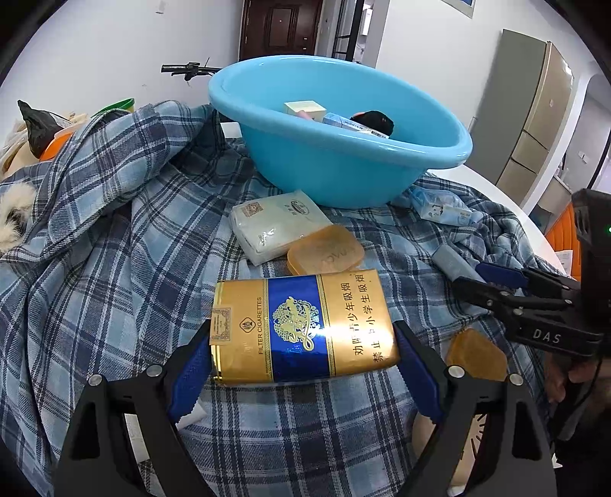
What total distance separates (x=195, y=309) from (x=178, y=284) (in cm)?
2.5

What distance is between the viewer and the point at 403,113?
28.6 cm

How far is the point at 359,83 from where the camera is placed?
29.6cm

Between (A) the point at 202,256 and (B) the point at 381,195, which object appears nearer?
(A) the point at 202,256

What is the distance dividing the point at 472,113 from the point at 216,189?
2.02m

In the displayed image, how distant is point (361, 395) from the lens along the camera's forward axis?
0.13 metres

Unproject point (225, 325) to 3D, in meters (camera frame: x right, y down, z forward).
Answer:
(-0.036, 0.030, 0.099)

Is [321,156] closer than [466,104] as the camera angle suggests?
Yes

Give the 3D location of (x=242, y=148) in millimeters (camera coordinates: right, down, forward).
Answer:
(-92, -161, 312)

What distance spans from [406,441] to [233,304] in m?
0.14

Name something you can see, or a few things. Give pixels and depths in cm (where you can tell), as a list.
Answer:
- glossy gold-and-blue cigarette pack (303, 327): 10.0 cm
- light blue plastic basin (336, 126)
- blue plaid cloth (114, 275): 12.7 cm

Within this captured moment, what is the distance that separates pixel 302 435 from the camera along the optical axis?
0.362 feet

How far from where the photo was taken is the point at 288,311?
0.343ft

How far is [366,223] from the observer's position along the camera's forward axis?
0.23 metres

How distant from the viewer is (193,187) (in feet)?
0.65

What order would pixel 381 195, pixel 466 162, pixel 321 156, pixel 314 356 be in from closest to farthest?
1. pixel 314 356
2. pixel 321 156
3. pixel 381 195
4. pixel 466 162

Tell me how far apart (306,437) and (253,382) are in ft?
0.20

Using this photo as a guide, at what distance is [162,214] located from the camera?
0.568 feet
